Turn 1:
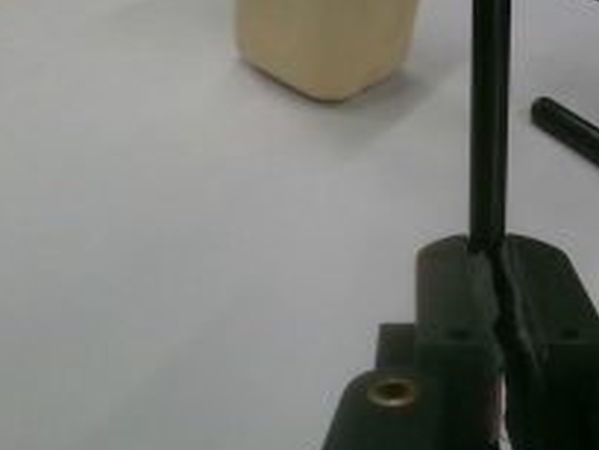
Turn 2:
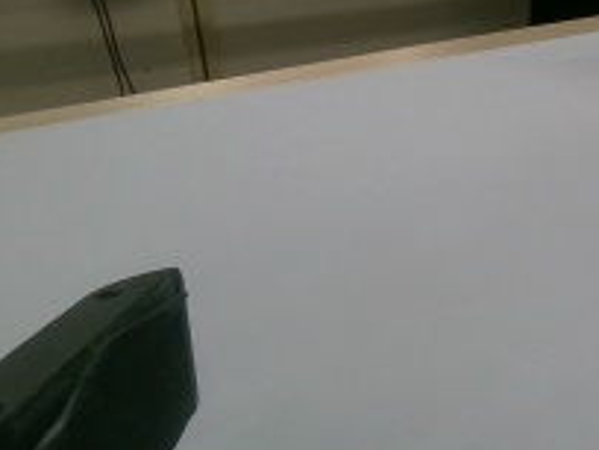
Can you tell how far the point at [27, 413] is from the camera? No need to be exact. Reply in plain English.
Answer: The distance between the camera and the point at [27, 413] comes out to 7 centimetres.
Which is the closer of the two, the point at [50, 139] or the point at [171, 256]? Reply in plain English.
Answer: Of the point at [50, 139] and the point at [171, 256], the one in front from the camera's view is the point at [171, 256].
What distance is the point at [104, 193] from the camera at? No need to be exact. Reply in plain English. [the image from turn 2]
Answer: The camera depth at the point at [104, 193] is 35 centimetres.
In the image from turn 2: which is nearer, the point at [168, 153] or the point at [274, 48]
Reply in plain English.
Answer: Of the point at [168, 153] and the point at [274, 48], the camera is closer to the point at [168, 153].
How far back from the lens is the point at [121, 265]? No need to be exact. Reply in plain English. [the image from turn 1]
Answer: The range from the camera to the point at [121, 265] is 26 centimetres.
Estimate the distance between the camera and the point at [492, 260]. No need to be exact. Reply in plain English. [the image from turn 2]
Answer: The point at [492, 260] lies at roughly 27 centimetres from the camera.
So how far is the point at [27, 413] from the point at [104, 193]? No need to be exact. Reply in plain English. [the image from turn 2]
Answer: Measured point to point, the point at [27, 413] and the point at [104, 193] are 30 centimetres apart.
